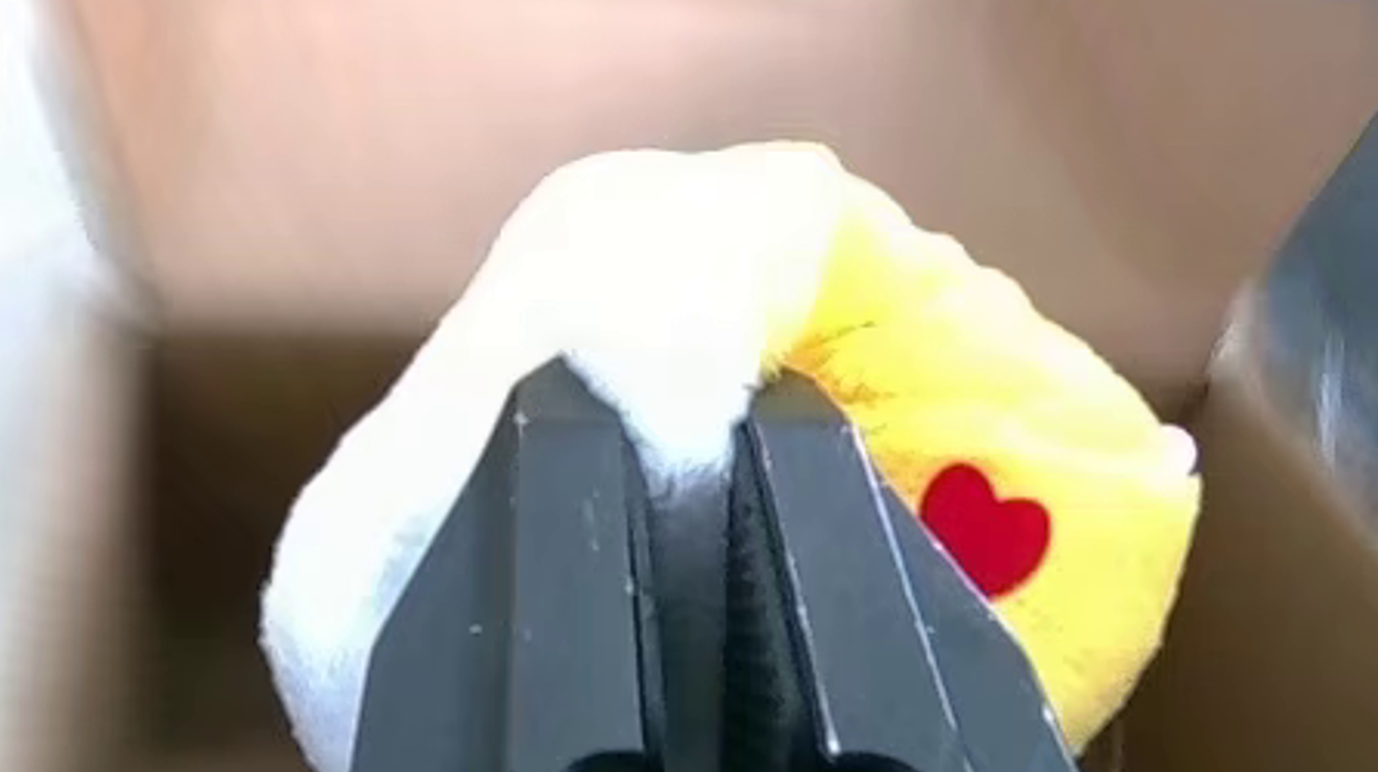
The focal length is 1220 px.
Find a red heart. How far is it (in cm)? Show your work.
Pixel: (987, 532)
Endpoints: (937, 474), (1033, 570)
Size in pixels = √((1033 - 937)² + (570 - 474)²) = 136 px
True size ≈ 1.2 cm
Depth = focal length · true size / size in pixels = 1220 · 1.2 / 136 = 10.8 cm
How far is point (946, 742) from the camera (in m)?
0.059
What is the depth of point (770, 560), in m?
0.068
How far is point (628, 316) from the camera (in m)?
0.083
